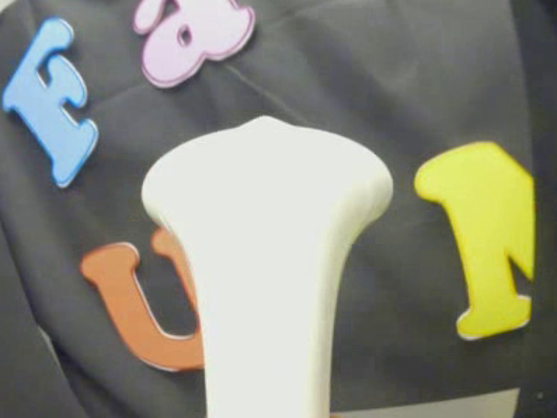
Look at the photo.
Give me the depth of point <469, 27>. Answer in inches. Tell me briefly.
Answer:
The distance between the lens and point <469, 27> is 21.1 inches.
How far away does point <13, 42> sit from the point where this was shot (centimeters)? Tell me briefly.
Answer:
Seen from the camera, point <13, 42> lies at a depth of 74.9 centimeters.
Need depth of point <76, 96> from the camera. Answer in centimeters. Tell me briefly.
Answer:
The z-distance from the camera to point <76, 96> is 71.6 centimeters.
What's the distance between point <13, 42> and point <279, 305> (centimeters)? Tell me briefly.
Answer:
Straight-line distance, point <13, 42> to point <279, 305>: 93.6 centimeters.
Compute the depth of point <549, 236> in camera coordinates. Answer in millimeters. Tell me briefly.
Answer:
Point <549, 236> appears at a camera distance of 230 millimeters.
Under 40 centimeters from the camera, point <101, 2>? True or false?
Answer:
False
